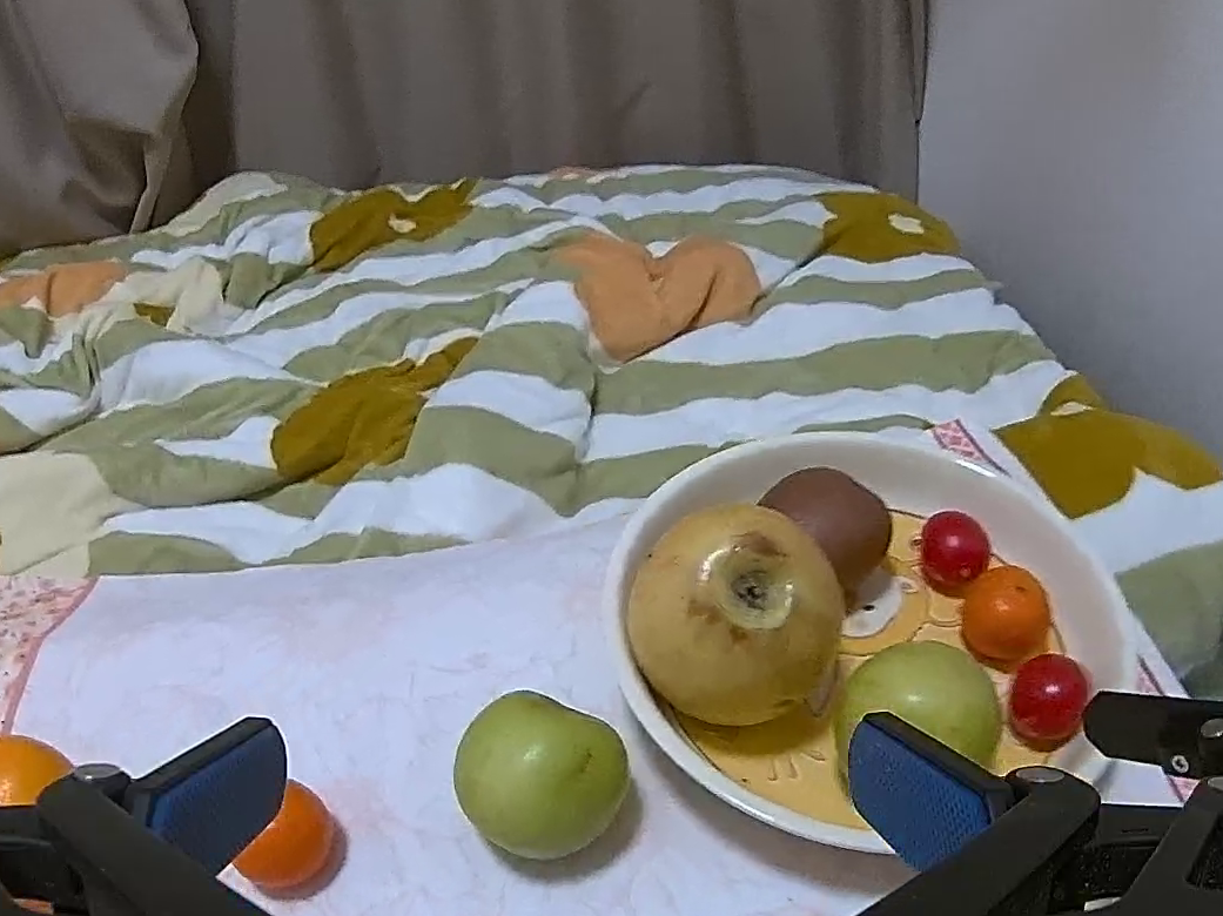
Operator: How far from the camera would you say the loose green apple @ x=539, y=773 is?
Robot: roughly 248 mm
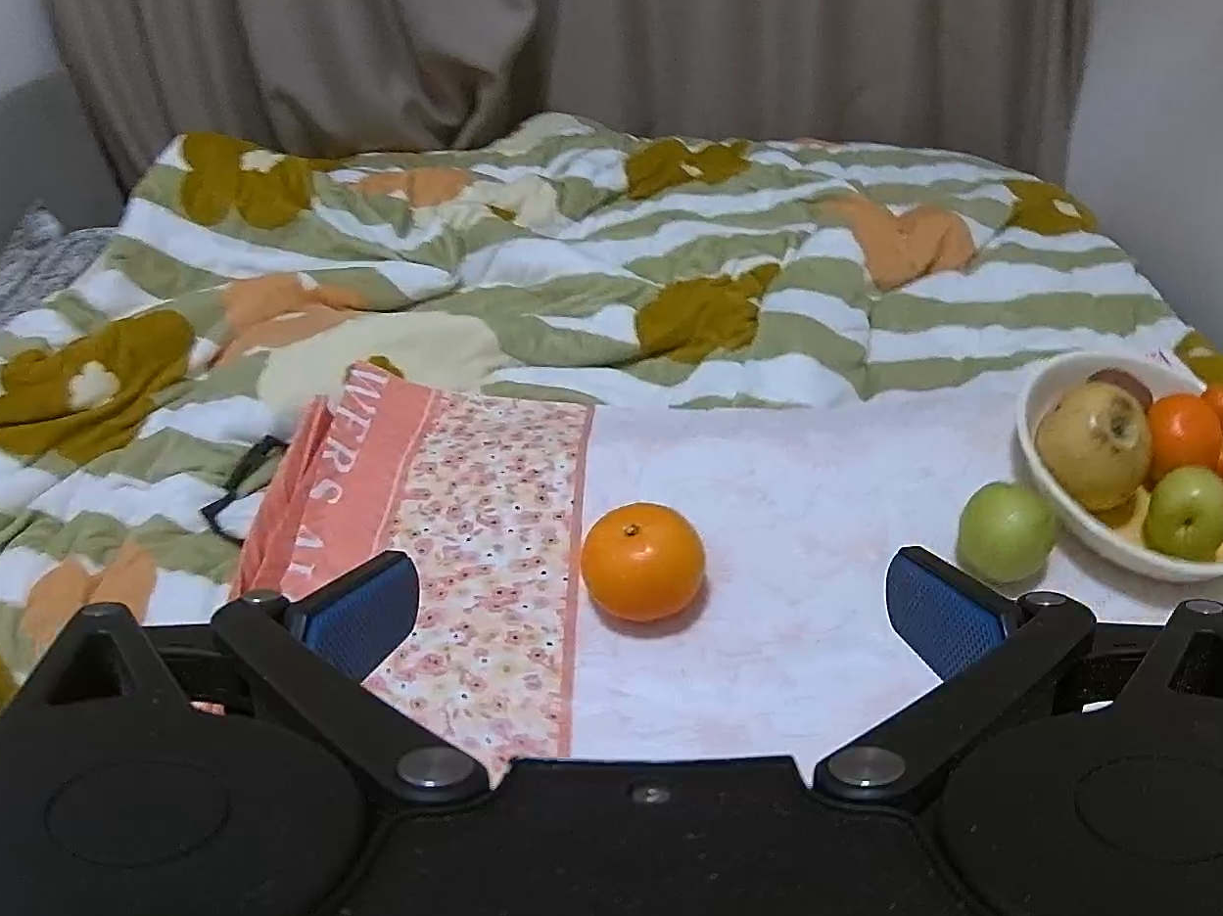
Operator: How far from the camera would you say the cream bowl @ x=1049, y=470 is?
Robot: roughly 367 mm
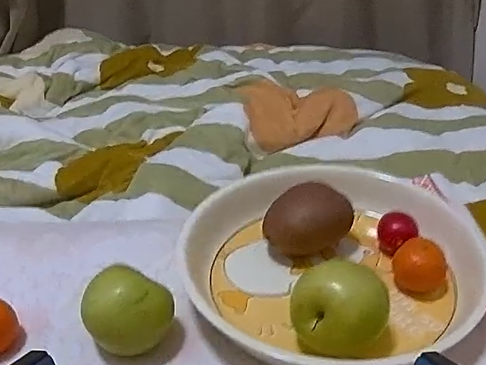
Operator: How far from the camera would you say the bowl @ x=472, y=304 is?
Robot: roughly 310 mm
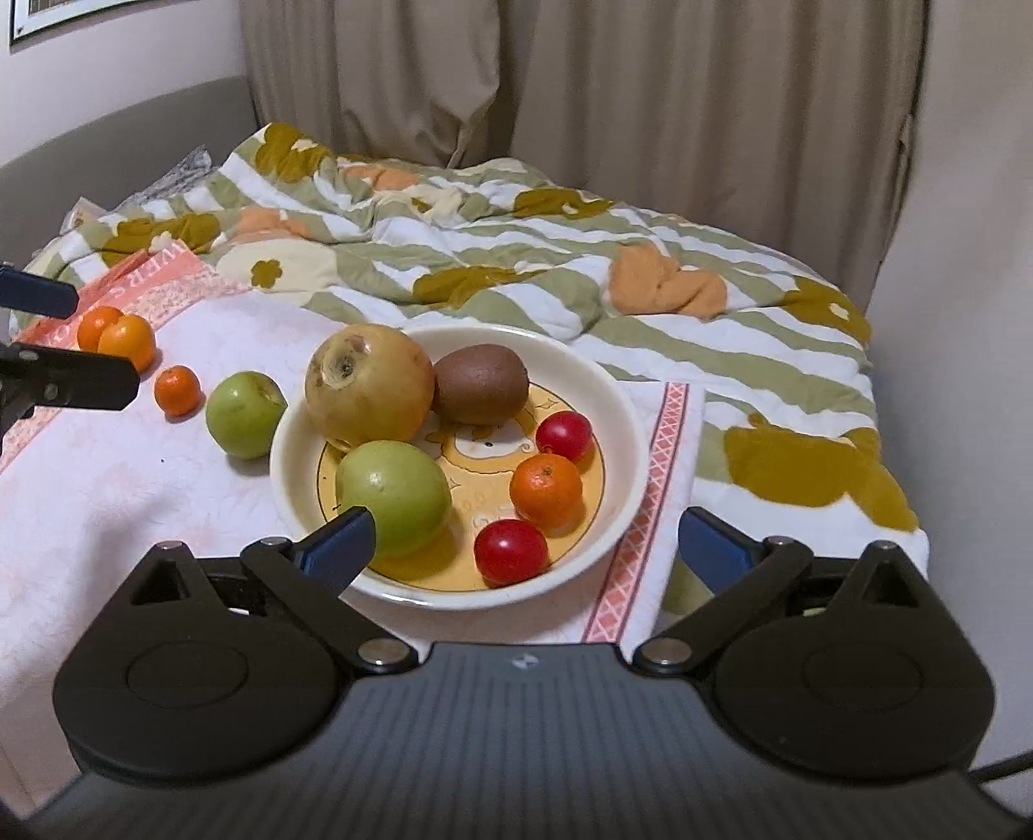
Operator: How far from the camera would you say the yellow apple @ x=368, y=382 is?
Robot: roughly 229 mm
